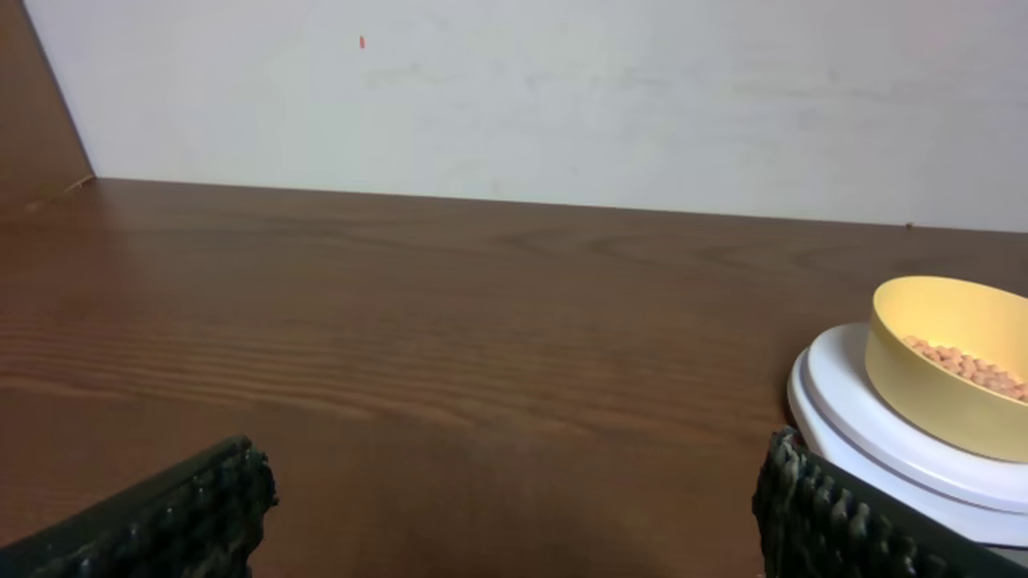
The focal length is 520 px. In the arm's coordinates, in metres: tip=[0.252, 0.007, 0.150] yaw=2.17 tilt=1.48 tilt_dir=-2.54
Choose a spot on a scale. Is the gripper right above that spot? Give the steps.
Scale: pixel (876, 424)
Going straight down, the gripper lands: below the image
Error right in the image ≈ 0.197 m
Error up in the image ≈ 0.138 m
Image right, in the arm's axes = (cos(yaw), sin(yaw)) = (cos(2.17), sin(2.17)) = (-0.564, 0.826)
Image up, in the arm's axes = (-sin(yaw), cos(yaw)) = (-0.826, -0.564)
Move = error right · image right + error up · image up = 0.197 · (-0.564, 0.826) + 0.138 · (-0.826, -0.564) = (-0.225, 0.085) m
Goal = tip + move = (0.252, 0.007) + (-0.225, 0.085) = (0.027, 0.092) m
Length of the move = √((-0.225)² + 0.085²) = 0.241 m
Lined up (within 0.02 m)? 0.241 ≥ 0.02, so no
